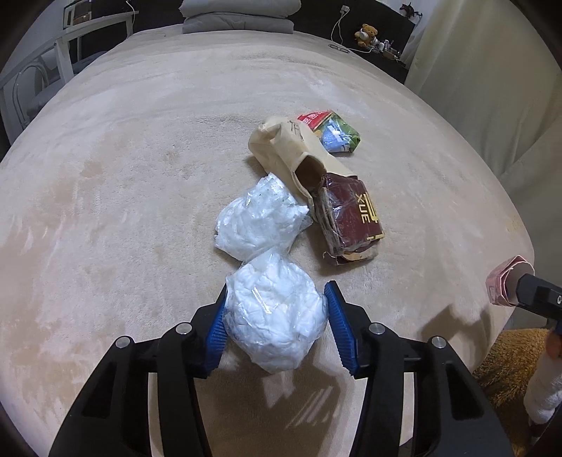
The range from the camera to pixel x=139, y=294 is 119 mm.
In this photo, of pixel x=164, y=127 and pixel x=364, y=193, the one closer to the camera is pixel x=364, y=193.
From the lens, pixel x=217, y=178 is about 176 mm away.
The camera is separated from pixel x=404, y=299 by 160 mm.
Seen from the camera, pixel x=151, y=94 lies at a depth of 225 mm.
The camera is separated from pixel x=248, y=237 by 126 mm.
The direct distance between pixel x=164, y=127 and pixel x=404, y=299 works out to 287 mm.
